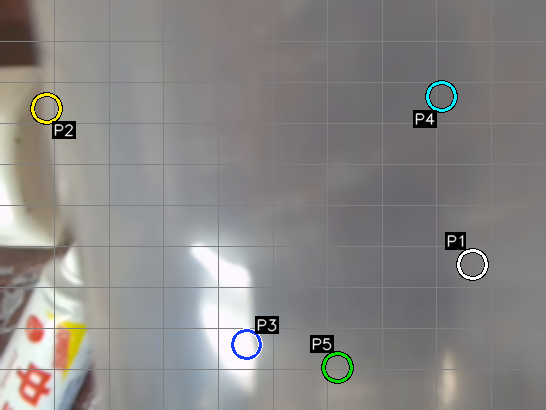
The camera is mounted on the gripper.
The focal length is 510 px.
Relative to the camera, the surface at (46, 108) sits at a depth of 12.5 cm.
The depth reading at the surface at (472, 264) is 11.6 cm.
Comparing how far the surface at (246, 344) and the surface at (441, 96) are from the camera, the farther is the surface at (246, 344).
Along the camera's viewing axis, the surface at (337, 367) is 13.2 cm out.
